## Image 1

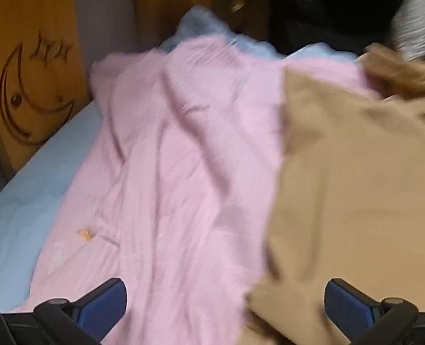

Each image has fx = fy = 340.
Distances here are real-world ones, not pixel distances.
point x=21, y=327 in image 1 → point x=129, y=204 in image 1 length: 14.0 centimeters
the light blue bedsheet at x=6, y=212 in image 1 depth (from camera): 21.9 centimeters
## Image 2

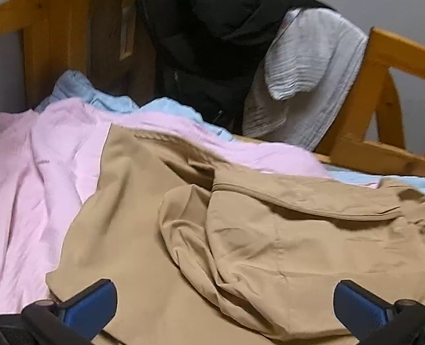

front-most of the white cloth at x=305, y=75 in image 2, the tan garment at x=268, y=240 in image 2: the tan garment
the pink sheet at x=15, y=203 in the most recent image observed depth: 34.1 centimeters
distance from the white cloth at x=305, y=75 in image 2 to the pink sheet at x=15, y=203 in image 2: 78.5 centimeters
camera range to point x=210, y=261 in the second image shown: 30.2 centimeters
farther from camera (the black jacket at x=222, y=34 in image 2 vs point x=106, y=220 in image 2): the black jacket at x=222, y=34 in image 2
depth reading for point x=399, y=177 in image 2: 54.1 centimeters
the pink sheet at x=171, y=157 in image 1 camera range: 25.4 centimeters
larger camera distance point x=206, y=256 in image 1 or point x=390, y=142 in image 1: point x=390, y=142 in image 1
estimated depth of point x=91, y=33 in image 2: 67.3 centimeters
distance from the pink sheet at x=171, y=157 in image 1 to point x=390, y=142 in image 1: 18.3 centimeters
